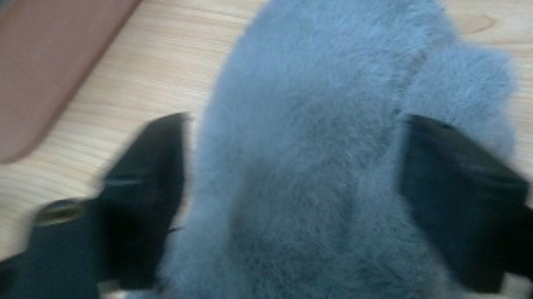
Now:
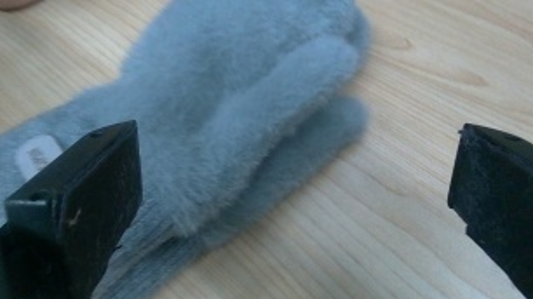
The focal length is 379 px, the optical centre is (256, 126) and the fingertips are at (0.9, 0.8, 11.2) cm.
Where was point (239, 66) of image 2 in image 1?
[359, 133]
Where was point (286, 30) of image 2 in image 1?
[387, 60]
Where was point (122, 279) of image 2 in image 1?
out of view
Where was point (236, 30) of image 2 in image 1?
[332, 86]
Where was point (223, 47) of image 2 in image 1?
[330, 116]
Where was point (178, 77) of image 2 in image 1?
[299, 182]
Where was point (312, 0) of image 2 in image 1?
[393, 12]
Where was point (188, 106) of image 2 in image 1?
[326, 216]
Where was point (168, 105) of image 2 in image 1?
[304, 229]
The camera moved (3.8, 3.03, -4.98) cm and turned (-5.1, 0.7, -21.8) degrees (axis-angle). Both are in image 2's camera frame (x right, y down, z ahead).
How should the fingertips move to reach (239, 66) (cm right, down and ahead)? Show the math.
Match in image 1: (359, 133)
Lens distortion: small
Corrected for the turn = (359, 133) rotated by (5.1, -0.7, 21.8) degrees = (350, 137)
Parallax in x = 350 - 239 = 111 px
Pixels from centre = 350 - 256 = 94 px
Depth = (focal length * move right - pixels from centre * move ahead) / parallax = (379 * 3.8 - 94 * (-4.98)) / 111 = (1440.2 - (-468.12)) / 111 = 1908.32 / 111 = 17.2 cm
Right of the camera = (x - centre x) * depth / focal length = (239 - 256) * 17.2 / 379 = -0.8 cm
Down from the camera = (y - centre y) * depth / focal length = (66 - 126) * 17.2 / 379 = -2.7 cm
Offset = (right, down, depth) - fingertips = (-0.8, -2.7, 17.2) - (0.9, 0.8, 11.2) = (-1.7, -3.5, 6.0) cm
Between the fingers? no
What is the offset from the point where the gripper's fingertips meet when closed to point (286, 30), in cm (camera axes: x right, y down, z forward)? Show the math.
Match in image 1: (387, 60)
Lens distortion: small
Corrected for the turn = (387, 60) rotated by (5.1, -0.7, 21.8) degrees = (405, 79)
Parallax in x = 405 - 286 = 119 px
Pixels from centre = 405 - 256 = 149 px
Depth = (focal length * move right - pixels from centre * move ahead) / parallax = (379 * 3.8 - 149 * (-4.98)) / 119 = (1440.2 - (-742.02)) / 119 = 2182.22 / 119 = 18.3 cm
Right of the camera = (x - centre x) * depth / focal length = (286 - 256) * 18.3 / 379 = 1.4 cm
Down from the camera = (y - centre y) * depth / focal length = (30 - 126) * 18.3 / 379 = -4.6 cm
Offset = (right, down, depth) - fingertips = (1.4, -4.6, 18.3) - (0.9, 0.8, 11.2) = (0.5, -5.4, 7.1) cm
Between the fingers? no
